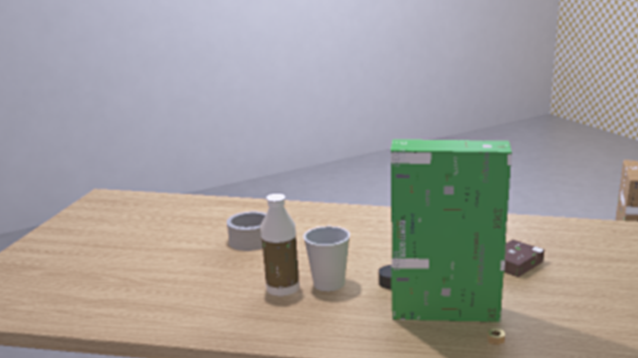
**farther from camera: the box at (448, 228) than the point at (512, 269)?**
no

**Check whether the distance from the camera to the bottle at (280, 249) is below 2 metres.**
yes

**How far does the camera sit from the point at (416, 297)? Round it. Reply in plain English.**
From the lens, the point at (416, 297) is about 1.2 metres away.

**How far off is the point at (275, 214) from whoever took this picture? Round it. Reply in plain English.**
In camera coordinates, the point at (275, 214) has a depth of 1.3 metres.

**need distance the bottle at (280, 249) to the point at (454, 282)
Round it. Reply in plain English.**
The vector from the bottle at (280, 249) to the point at (454, 282) has a length of 0.3 metres.

**Q: distance between the point at (512, 269) and the box at (448, 228)? Round it. Reply in plain English.**
The distance separating the point at (512, 269) and the box at (448, 228) is roughly 0.3 metres.

